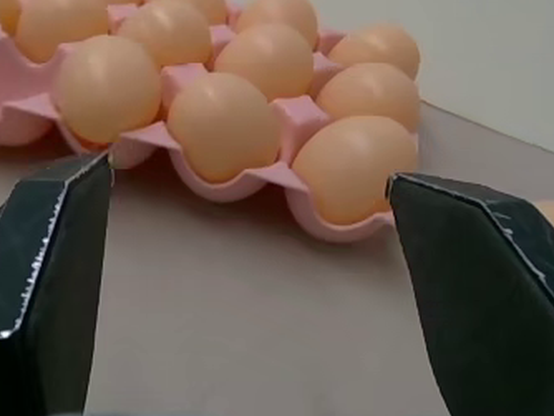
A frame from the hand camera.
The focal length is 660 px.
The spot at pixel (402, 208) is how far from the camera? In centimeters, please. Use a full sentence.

The estimated depth of the spot at pixel (402, 208) from the camera is 10.1 centimeters.

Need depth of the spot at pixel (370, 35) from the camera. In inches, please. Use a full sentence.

The depth of the spot at pixel (370, 35) is 12.0 inches.

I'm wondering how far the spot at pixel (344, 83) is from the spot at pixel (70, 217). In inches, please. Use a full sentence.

The distance of the spot at pixel (70, 217) from the spot at pixel (344, 83) is about 8.2 inches.

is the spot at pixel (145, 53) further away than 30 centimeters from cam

No

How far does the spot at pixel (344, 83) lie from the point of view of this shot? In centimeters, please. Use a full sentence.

The spot at pixel (344, 83) has a depth from the camera of 26.6 centimeters.

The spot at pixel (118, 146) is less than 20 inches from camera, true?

Yes

